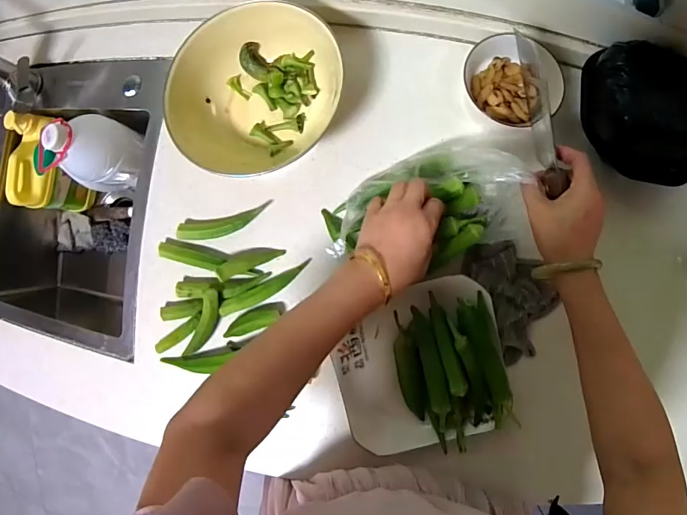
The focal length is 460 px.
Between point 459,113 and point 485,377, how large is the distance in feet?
1.02

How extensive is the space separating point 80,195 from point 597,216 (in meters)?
0.80

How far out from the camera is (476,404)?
490mm

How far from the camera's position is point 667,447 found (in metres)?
0.28

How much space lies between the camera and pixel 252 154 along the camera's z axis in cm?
52.1

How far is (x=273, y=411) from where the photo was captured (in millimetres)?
351

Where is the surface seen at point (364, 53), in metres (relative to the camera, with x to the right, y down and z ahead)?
(0.020, -0.253, 0.533)

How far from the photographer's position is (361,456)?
49.8 centimetres

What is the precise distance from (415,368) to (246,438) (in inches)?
9.26

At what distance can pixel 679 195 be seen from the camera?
496mm

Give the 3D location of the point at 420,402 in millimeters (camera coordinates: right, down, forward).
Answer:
(86, 168, 510)

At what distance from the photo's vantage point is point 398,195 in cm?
45.5

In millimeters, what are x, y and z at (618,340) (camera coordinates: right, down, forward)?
(225, 69, 326)

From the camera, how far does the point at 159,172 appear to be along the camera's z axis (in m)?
0.57

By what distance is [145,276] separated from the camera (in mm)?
567

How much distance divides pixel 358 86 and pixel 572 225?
31.2 cm
